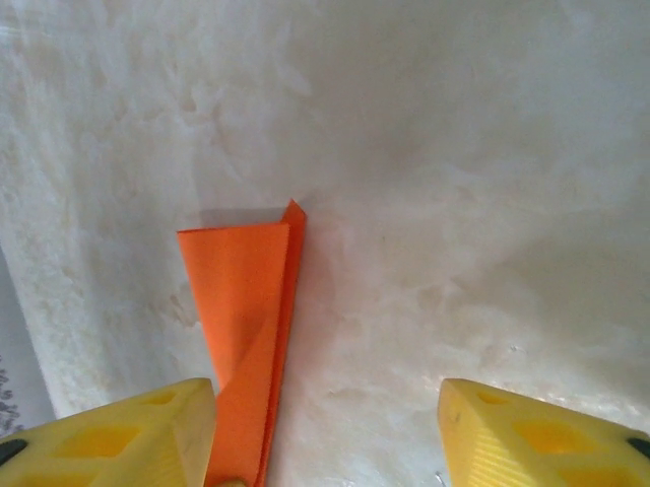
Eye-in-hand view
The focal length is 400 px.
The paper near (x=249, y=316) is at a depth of 0.174 metres.
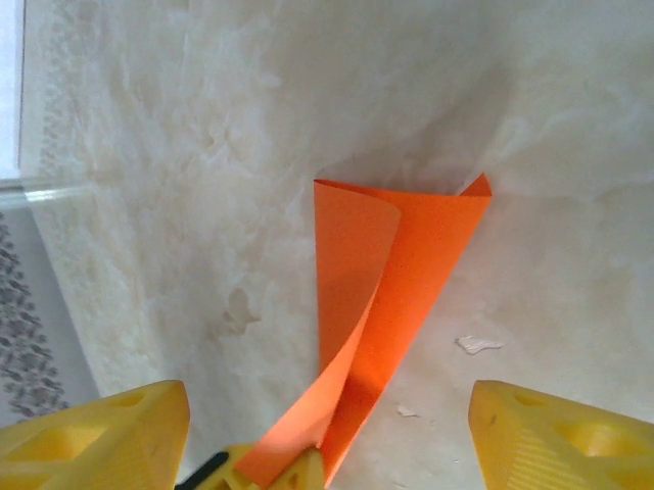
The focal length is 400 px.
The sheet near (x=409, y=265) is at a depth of 0.152 metres.
